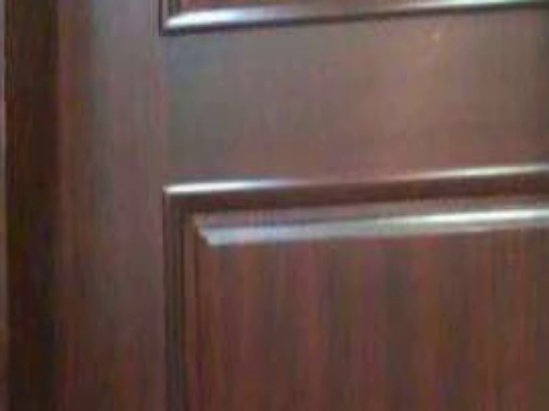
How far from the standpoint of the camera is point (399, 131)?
2.254 feet

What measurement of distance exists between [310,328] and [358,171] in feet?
0.434

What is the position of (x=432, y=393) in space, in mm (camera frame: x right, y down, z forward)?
(164, 145, 663)

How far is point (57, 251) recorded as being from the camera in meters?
0.707

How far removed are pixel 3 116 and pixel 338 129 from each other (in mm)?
323

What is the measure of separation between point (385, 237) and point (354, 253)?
0.034m

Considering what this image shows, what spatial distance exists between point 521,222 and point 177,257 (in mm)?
358

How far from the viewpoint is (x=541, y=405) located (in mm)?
648

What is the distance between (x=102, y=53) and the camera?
2.403ft

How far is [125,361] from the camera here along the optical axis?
27.63 inches

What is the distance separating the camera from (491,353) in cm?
65.8

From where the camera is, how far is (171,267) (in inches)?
27.73

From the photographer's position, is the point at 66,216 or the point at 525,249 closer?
the point at 525,249

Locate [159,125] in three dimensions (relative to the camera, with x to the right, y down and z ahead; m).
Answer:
(-0.119, -0.063, 0.719)

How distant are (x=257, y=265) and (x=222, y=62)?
6.53 inches

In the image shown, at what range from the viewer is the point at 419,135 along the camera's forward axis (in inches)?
26.94

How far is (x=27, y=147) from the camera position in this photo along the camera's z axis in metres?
0.666

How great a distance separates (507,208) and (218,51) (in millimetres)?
326

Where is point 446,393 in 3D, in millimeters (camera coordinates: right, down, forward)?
(178, 145, 661)
